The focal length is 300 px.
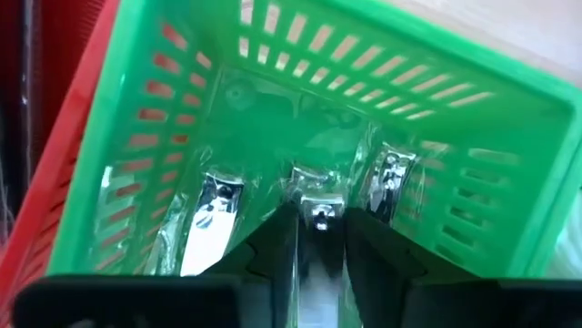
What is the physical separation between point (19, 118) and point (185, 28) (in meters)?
0.057

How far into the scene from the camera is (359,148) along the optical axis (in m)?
0.126

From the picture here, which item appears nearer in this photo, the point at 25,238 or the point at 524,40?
the point at 25,238

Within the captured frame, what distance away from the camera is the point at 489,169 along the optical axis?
9.4 cm

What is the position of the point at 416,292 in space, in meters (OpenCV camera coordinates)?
(0.023, 0.023, 0.054)

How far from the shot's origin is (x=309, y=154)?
12.5 cm

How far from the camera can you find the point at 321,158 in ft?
0.413

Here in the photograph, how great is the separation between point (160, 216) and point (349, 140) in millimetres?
82

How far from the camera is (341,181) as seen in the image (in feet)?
0.419

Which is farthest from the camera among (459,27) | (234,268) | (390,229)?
(459,27)

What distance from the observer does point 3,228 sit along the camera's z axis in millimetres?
88

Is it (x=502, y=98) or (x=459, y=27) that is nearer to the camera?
(x=502, y=98)

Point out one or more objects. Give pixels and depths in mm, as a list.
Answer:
- green tray (300, 100): 121 mm

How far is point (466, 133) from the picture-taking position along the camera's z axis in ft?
0.348

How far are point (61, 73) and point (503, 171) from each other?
5.73 inches

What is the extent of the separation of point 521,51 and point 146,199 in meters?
0.166

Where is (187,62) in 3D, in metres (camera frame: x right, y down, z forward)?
(-0.032, -0.031, 0.090)

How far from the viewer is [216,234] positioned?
11.9 cm
